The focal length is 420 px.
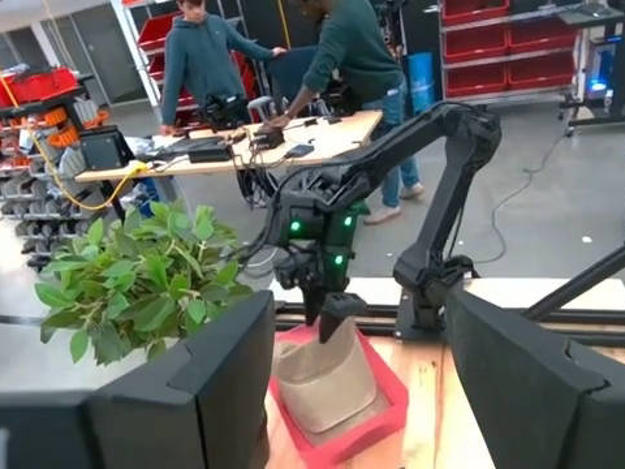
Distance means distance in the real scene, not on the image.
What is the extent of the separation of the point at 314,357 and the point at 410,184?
281.2 cm

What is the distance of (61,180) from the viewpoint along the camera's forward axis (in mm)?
2804

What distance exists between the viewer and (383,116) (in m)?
2.741

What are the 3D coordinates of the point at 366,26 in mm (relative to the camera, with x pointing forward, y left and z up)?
(2347, -302, 1159)

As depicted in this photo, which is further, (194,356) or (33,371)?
(33,371)

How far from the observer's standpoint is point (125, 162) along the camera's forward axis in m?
2.786

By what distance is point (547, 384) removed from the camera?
0.213 ft

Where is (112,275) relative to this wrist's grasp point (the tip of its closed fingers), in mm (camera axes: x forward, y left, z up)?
(325, 217, -22)

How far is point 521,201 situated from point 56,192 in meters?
3.313

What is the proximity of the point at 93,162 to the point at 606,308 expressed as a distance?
2942mm

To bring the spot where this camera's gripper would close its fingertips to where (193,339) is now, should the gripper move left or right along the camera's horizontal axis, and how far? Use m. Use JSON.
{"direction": "left", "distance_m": 0.035}

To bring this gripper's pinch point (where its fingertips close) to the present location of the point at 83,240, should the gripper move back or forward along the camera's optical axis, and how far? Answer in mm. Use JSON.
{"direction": "forward", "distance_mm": 387}

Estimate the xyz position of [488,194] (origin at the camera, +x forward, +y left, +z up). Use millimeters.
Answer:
(3233, -1370, 308)

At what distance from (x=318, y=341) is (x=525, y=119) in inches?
182.55

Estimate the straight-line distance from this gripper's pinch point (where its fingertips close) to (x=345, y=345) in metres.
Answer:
0.611

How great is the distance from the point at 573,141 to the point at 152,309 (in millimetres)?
4256

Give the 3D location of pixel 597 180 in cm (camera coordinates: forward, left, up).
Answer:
(306.6, -212.4, 40.4)

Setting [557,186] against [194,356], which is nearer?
[194,356]

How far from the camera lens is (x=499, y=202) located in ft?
10.181

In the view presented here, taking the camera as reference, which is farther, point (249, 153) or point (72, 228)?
point (72, 228)

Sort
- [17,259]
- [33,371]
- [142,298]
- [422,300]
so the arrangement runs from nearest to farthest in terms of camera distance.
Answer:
1. [142,298]
2. [422,300]
3. [33,371]
4. [17,259]

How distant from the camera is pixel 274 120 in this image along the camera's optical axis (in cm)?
261.8

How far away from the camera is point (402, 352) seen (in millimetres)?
794

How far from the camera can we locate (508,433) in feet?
0.251

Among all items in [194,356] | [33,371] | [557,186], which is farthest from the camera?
[557,186]

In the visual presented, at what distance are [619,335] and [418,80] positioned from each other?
4500mm

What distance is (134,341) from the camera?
43.2 cm
